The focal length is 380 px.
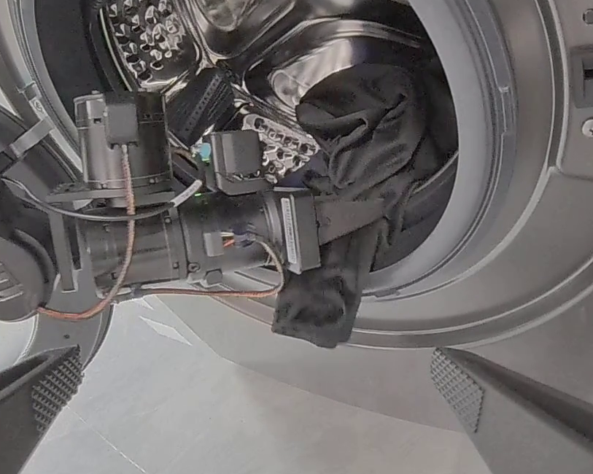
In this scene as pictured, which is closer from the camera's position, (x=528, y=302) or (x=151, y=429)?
(x=528, y=302)

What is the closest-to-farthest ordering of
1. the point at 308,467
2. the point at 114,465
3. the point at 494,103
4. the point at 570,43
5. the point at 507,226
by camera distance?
1. the point at 570,43
2. the point at 494,103
3. the point at 507,226
4. the point at 308,467
5. the point at 114,465

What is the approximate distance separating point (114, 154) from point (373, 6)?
0.337 m

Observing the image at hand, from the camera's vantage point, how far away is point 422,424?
479 mm

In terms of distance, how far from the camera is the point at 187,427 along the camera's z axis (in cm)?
60.8

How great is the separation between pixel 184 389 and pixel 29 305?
544mm

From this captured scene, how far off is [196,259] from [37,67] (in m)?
0.191

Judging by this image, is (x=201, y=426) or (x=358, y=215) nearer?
(x=358, y=215)

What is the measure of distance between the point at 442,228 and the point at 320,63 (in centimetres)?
34.9

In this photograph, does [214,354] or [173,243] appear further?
[214,354]

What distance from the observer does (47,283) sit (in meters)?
0.183

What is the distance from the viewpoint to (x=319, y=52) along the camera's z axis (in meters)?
0.447

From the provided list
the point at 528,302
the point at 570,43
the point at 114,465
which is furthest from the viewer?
the point at 114,465

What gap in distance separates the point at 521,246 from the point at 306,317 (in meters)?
0.132

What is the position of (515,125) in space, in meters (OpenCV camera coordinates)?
(0.085, -0.039, 0.131)

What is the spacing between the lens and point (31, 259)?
0.565ft

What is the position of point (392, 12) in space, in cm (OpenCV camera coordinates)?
(11.4, -24.3, 36.7)

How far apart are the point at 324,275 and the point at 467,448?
0.373 m

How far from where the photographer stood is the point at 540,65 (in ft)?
0.364

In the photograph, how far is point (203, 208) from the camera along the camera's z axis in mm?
221

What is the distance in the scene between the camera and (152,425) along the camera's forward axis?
2.072 ft

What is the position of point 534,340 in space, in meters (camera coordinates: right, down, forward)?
(0.153, 0.071, 0.229)

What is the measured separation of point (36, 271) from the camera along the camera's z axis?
0.175 m
